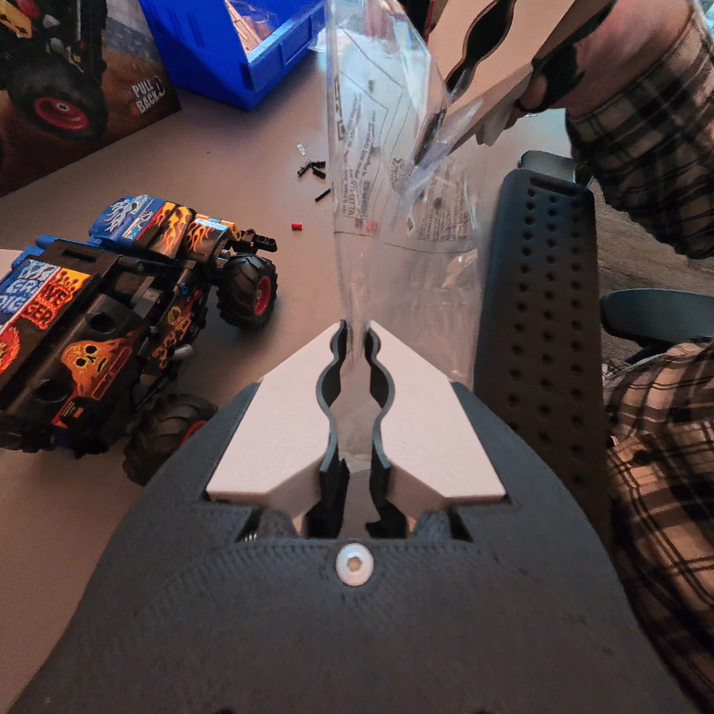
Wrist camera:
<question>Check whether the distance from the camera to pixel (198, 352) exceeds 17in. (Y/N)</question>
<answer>N</answer>
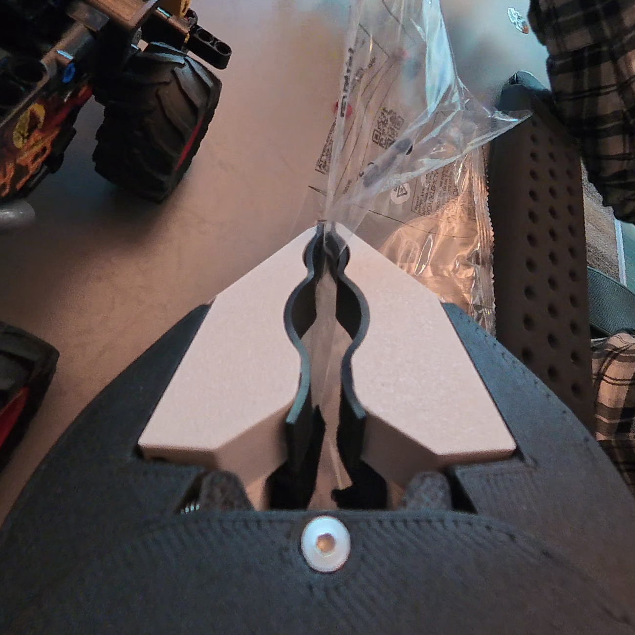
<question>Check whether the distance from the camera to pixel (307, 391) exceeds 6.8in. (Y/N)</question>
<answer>N</answer>
